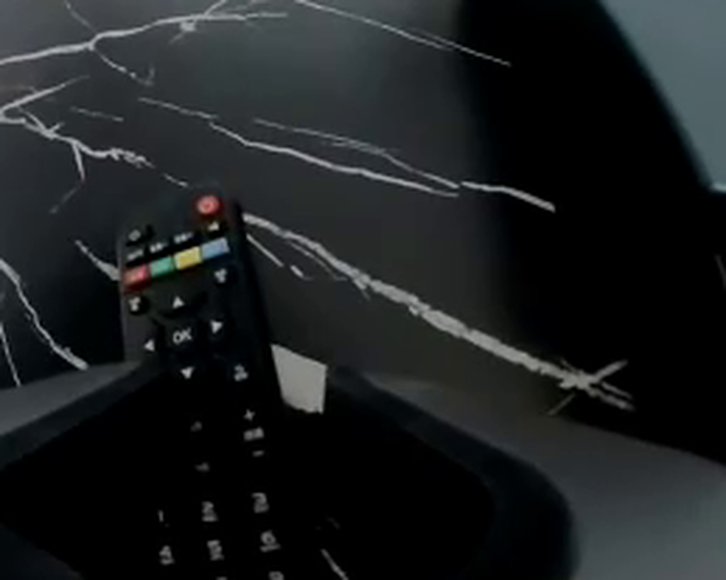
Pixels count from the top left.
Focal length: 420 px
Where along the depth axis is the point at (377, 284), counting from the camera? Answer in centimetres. Approximately 14.9 cm
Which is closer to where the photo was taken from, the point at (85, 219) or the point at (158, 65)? The point at (85, 219)
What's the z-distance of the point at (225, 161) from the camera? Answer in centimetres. Approximately 16.0 cm
